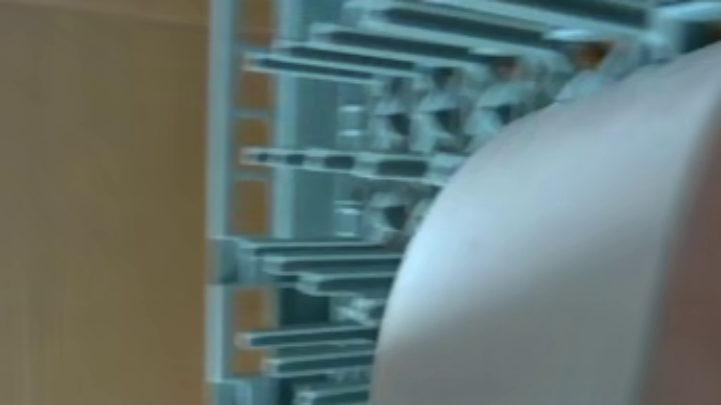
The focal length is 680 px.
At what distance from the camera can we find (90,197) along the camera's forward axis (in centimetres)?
58.3

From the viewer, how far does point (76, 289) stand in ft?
1.921

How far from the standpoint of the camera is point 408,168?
14.38 inches

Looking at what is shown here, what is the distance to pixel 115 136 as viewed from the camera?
1.919 ft

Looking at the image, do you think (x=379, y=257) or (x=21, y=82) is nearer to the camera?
(x=379, y=257)

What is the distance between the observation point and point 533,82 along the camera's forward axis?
28.1 centimetres

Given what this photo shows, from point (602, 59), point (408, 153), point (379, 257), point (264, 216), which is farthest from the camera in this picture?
point (264, 216)

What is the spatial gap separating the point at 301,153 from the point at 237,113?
5.2 cm

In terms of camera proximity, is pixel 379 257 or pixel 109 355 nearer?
pixel 379 257

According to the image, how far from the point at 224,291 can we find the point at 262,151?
0.305 ft

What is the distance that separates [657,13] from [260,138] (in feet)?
0.908

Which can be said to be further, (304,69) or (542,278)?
(304,69)

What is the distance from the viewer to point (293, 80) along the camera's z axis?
0.443 metres

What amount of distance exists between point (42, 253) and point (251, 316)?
0.229m

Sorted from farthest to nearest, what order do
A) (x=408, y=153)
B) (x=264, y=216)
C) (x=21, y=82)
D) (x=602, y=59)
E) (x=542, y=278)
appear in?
1. (x=21, y=82)
2. (x=264, y=216)
3. (x=408, y=153)
4. (x=602, y=59)
5. (x=542, y=278)

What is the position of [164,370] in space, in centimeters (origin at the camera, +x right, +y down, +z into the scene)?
(-17.8, 15.4, 62.0)

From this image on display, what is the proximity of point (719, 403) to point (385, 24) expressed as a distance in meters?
0.170

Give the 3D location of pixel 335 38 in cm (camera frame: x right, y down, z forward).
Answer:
(-1.2, -8.4, 35.9)

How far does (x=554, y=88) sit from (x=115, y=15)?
42.4 cm

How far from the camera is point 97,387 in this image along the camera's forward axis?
60.0 centimetres

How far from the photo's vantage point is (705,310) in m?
0.117

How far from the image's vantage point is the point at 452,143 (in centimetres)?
33.1

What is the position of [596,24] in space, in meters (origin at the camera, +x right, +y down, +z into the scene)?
(0.077, -0.058, 0.221)
